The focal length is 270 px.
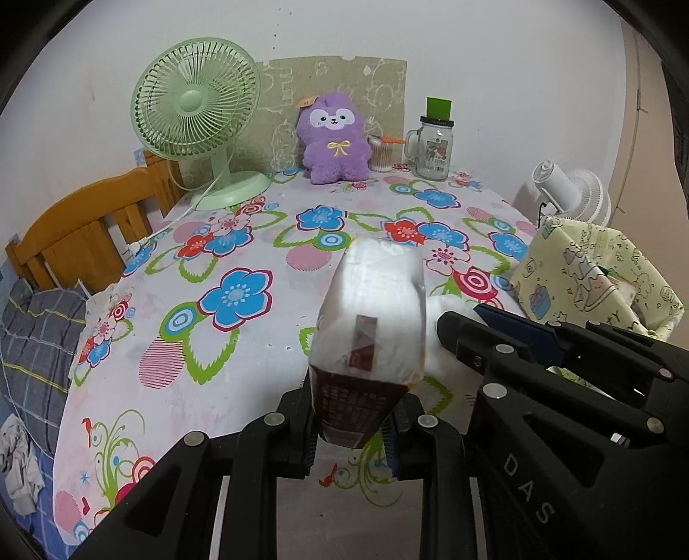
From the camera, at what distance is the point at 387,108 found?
0.51m

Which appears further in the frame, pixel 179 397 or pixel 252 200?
pixel 252 200

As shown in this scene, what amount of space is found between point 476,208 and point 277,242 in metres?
0.35

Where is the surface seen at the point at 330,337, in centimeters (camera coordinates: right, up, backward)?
(-0.4, -0.8, -5.6)

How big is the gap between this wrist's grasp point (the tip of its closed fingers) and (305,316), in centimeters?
11.7

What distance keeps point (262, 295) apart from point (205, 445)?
210 mm

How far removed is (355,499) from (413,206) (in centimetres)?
40.4

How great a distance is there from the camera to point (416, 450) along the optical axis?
0.220 feet

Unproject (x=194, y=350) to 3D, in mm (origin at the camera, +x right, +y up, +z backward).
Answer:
(-139, -45, -210)

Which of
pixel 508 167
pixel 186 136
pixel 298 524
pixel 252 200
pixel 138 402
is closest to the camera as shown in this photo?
pixel 298 524

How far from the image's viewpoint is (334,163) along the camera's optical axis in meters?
0.46

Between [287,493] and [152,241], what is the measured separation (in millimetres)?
441

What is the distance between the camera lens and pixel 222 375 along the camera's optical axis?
0.19 m

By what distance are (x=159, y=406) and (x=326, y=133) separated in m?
0.51

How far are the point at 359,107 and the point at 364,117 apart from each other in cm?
3.0

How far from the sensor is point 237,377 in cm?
19.3

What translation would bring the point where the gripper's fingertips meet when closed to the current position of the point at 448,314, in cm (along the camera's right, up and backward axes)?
(4.8, 2.8, 1.1)

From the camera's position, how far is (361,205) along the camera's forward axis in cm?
40.6

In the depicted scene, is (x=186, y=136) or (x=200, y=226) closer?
(x=186, y=136)

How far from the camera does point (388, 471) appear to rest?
0.14 m

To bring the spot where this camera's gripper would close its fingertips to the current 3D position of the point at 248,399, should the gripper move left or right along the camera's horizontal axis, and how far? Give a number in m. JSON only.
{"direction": "left", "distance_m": 0.074}

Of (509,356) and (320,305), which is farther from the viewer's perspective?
(320,305)

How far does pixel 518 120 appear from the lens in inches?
20.92

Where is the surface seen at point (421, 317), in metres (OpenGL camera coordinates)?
(0.018, -0.004, -0.063)

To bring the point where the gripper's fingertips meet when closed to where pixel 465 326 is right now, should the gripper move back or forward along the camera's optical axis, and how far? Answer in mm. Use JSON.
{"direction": "back", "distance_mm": 23}

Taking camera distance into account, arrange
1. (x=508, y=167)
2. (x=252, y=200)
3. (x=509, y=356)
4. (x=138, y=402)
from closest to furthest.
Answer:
(x=509, y=356)
(x=138, y=402)
(x=252, y=200)
(x=508, y=167)

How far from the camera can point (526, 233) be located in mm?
362
